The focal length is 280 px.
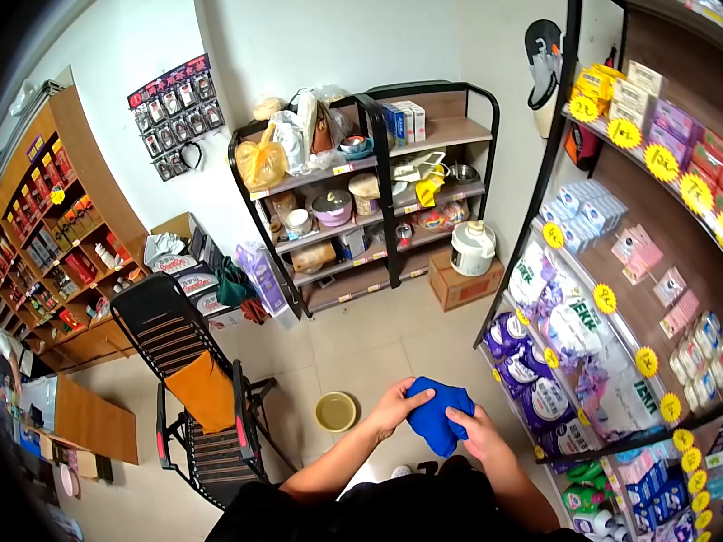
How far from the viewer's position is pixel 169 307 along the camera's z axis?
1.07 metres

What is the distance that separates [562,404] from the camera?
3.411 ft

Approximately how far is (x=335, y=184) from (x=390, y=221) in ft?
1.26

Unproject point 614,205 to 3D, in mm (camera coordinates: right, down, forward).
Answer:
(854, -225, 625)

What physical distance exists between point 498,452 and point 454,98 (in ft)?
5.68

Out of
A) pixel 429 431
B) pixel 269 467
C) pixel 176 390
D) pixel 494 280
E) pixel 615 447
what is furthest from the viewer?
pixel 494 280

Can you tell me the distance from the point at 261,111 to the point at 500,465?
1.62m

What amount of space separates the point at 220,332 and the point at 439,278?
1777mm

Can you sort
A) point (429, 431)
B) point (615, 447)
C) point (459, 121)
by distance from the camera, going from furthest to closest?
point (459, 121) → point (615, 447) → point (429, 431)

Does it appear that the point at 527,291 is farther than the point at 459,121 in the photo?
No

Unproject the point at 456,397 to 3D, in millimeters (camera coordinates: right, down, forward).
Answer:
(166, 230, 440)

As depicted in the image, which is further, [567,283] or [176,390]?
[176,390]

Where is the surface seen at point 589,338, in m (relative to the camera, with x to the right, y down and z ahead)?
(0.819, 0.256, 0.730)

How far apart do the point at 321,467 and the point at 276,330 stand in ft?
5.68

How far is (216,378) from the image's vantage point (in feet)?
3.77

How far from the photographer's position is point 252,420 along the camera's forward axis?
45.79 inches

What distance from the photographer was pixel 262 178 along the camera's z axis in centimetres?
114.8

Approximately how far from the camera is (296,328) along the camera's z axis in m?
2.00

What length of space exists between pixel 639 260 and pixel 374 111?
123.4 centimetres

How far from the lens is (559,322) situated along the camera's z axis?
855 millimetres

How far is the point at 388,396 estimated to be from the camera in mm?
469

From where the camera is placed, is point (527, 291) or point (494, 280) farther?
point (494, 280)

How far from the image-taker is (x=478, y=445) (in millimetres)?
393
